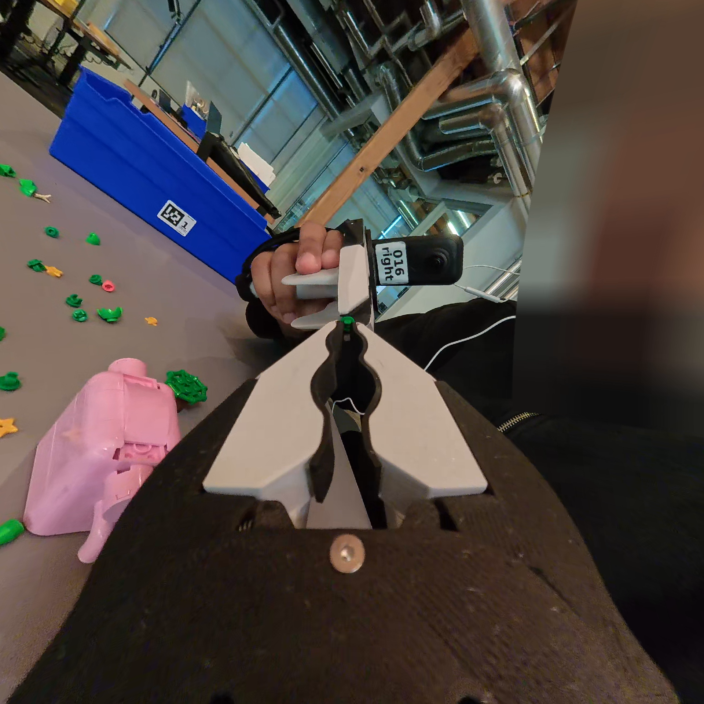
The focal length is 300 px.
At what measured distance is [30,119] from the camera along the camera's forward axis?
377mm

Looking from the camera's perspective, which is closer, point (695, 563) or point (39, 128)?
point (695, 563)

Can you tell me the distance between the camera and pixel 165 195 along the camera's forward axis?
0.398 m

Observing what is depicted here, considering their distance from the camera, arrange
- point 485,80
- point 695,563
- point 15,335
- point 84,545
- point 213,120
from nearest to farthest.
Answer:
point 84,545
point 15,335
point 695,563
point 213,120
point 485,80

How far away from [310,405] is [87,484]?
3.56 inches

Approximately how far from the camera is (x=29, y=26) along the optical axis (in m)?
3.498

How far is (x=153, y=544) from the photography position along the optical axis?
0.055m

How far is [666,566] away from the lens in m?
0.192

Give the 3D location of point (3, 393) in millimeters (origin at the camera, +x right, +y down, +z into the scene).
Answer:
(-160, 19, 136)

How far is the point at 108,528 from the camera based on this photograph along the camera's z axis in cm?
10.9

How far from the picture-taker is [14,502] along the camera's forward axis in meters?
0.113

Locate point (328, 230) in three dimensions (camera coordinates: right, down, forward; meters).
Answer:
(-0.019, -0.100, 0.242)

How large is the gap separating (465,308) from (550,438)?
8.26 inches

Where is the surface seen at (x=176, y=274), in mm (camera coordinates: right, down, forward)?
(-215, -95, 363)

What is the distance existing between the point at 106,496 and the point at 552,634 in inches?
5.09

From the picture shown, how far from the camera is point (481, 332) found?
380mm

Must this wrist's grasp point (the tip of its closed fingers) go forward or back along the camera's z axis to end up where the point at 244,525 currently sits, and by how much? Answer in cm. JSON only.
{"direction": "back", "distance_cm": 9.4}

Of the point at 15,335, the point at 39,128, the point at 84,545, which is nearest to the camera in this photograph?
the point at 84,545

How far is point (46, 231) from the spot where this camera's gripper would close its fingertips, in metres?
0.272

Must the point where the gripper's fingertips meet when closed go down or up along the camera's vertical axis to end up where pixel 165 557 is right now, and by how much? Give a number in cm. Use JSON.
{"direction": "down", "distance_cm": 5.1}

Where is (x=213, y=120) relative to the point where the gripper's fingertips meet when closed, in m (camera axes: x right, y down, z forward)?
(-0.789, -1.308, 1.532)

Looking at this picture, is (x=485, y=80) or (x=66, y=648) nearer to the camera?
(x=66, y=648)

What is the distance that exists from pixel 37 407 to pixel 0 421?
0.70 inches

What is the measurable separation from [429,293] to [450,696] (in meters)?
3.260

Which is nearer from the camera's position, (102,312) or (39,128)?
(102,312)

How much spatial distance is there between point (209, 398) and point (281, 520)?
0.686 feet

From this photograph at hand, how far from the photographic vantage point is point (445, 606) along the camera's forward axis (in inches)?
1.74
